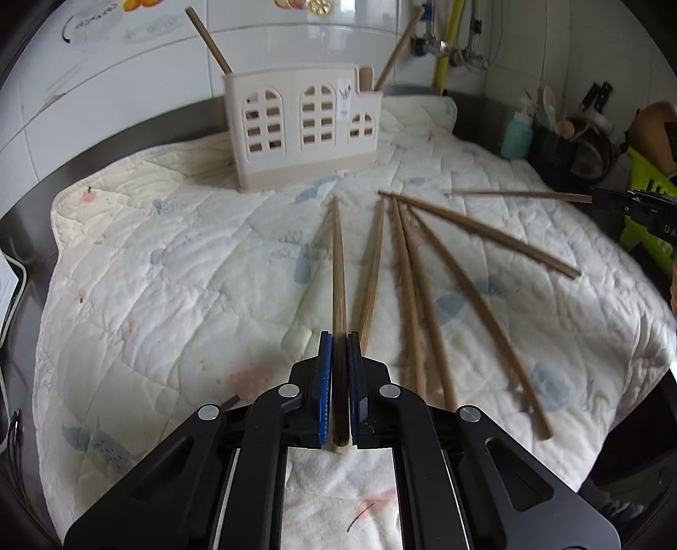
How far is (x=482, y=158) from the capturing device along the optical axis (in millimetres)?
406

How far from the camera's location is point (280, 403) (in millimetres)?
70

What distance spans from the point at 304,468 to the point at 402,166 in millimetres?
364

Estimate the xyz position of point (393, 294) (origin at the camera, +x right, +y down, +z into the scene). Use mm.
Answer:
(36, 15, 178)

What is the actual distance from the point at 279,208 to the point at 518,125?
1.766ft

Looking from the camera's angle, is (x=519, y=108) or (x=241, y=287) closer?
(x=241, y=287)

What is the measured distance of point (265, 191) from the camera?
28.2 centimetres

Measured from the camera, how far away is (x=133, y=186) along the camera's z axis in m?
0.261

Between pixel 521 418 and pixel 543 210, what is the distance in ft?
1.018

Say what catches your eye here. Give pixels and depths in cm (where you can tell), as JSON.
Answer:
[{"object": "green basket", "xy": [653, 250]}, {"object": "quilted white cloth", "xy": [169, 296], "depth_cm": 17.1}, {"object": "dark utensil pot", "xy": [567, 148]}, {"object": "cream utensil holder", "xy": [296, 127], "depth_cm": 25.3}]

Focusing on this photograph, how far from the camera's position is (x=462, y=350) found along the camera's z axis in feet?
0.482

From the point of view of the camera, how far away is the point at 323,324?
16.0 centimetres

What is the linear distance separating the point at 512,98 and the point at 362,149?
1.667 ft

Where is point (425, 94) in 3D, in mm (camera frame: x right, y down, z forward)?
(175, -370, 425)

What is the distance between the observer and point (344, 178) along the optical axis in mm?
307

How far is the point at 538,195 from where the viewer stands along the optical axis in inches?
12.40

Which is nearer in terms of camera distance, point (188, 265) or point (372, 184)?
point (188, 265)

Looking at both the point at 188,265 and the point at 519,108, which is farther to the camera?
the point at 519,108
